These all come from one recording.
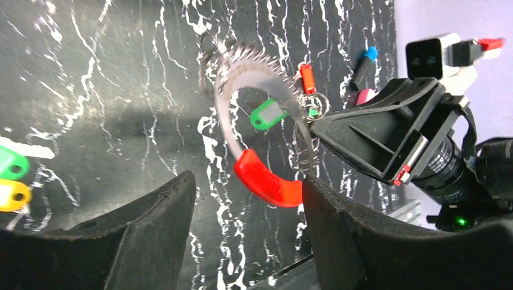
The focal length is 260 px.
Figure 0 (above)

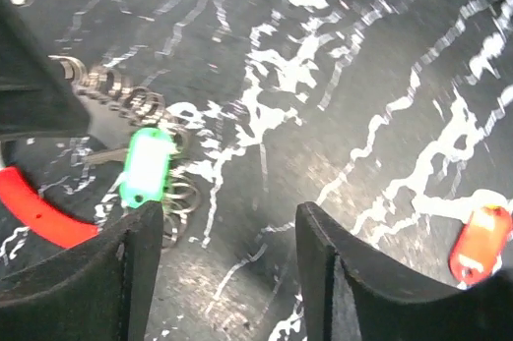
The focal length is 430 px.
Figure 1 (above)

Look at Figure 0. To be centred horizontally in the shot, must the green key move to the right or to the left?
right
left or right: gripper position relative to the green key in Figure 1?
right
